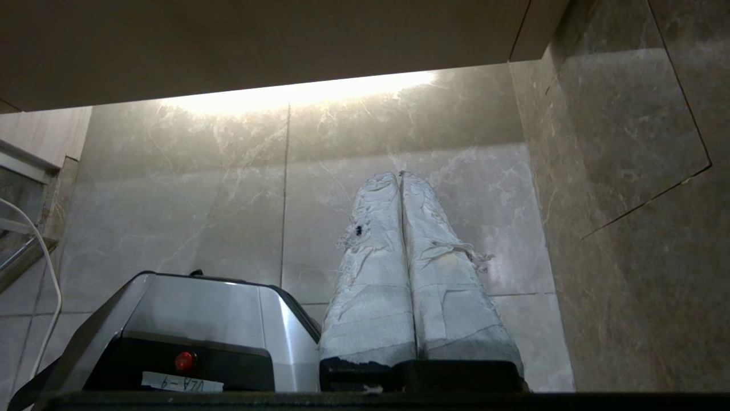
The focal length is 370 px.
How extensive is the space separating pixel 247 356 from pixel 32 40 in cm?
62.4

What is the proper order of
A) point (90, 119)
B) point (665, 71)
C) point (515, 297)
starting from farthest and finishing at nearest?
point (90, 119) > point (515, 297) > point (665, 71)

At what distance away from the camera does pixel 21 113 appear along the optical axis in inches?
33.68

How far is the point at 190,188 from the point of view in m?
0.929

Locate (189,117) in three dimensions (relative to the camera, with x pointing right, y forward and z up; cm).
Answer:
(-46.8, 100.3, 24.2)

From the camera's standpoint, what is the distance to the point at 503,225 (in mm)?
796

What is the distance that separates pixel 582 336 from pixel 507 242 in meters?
0.221

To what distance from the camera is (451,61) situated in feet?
2.265

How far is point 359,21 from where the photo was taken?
59.6 centimetres

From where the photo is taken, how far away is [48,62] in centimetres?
66.1

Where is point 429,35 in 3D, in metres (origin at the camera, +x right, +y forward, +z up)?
(0.114, 0.630, 0.293)

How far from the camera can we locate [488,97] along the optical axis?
910 mm

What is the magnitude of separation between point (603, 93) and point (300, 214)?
62.4 centimetres

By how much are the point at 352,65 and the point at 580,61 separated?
1.262ft

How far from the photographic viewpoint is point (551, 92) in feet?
2.298

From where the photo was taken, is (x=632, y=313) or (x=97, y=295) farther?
(x=97, y=295)

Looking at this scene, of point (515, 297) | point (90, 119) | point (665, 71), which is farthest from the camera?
point (90, 119)

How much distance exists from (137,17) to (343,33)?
12.60 inches

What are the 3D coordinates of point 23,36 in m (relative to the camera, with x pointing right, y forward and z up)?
(-0.550, 0.607, 0.278)

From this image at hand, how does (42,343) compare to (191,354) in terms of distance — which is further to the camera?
(42,343)

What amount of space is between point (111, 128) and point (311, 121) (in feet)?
1.860

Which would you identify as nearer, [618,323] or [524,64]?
[618,323]

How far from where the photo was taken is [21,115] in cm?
85.5
